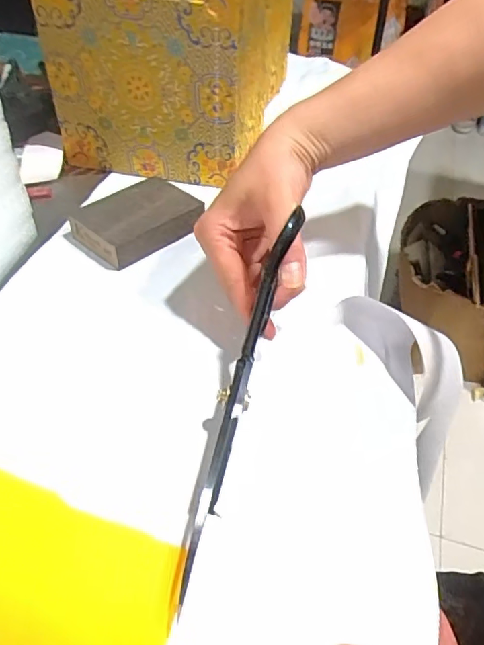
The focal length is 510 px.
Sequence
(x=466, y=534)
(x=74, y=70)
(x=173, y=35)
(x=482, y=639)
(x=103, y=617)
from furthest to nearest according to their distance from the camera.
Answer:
(x=466, y=534) > (x=74, y=70) > (x=173, y=35) > (x=482, y=639) > (x=103, y=617)

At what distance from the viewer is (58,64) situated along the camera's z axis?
1.564 feet

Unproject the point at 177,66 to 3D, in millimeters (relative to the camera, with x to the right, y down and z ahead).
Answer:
(-57, -226, 451)

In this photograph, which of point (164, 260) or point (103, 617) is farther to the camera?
point (164, 260)

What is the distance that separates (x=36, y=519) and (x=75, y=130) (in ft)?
1.29

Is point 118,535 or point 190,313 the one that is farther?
point 190,313

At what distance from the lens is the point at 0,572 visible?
25.4cm

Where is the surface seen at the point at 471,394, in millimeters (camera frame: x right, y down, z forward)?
(562, 175, 1251)

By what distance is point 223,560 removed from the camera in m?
0.27

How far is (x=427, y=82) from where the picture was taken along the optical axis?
34.3cm

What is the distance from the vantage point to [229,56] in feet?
1.43

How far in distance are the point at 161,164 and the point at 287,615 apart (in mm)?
421

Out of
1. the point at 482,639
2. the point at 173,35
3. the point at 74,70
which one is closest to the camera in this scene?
the point at 482,639

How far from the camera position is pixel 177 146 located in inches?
19.83

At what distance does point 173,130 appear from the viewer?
19.40 inches

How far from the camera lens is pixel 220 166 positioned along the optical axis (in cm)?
50.8

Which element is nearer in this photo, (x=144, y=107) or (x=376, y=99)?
(x=376, y=99)

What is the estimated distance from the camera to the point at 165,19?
0.43 metres

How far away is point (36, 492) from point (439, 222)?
1.32 metres

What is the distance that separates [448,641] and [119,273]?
33.4cm

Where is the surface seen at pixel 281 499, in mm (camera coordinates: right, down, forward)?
(24, 105, 304)

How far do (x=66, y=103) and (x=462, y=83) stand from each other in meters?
0.36

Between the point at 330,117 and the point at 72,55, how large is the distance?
266mm
